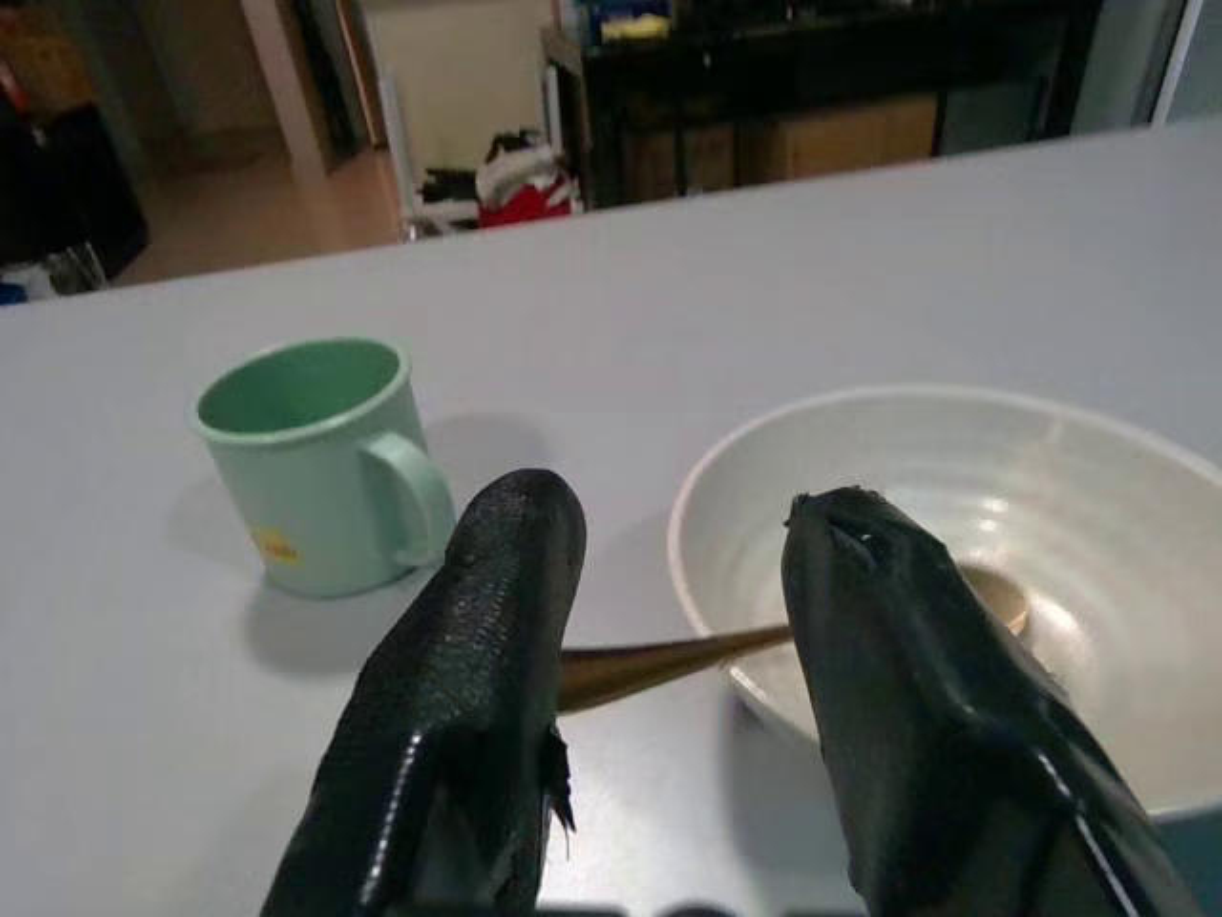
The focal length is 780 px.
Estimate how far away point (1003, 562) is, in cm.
26.1
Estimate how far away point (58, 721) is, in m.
0.256
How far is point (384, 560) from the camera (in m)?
0.298
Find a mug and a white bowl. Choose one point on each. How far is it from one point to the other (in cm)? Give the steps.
Mug: pixel (312, 430), depth ≈ 26.2 cm
White bowl: pixel (1096, 514), depth ≈ 24.8 cm
Difference across the image ≈ 25.7 cm
Depth difference = 26.2 − 24.8 = 1.4 cm
Straight-line distance = √(difference across the image² + depth difference²) = √(25.7² + 1.4²) = 25.7 cm
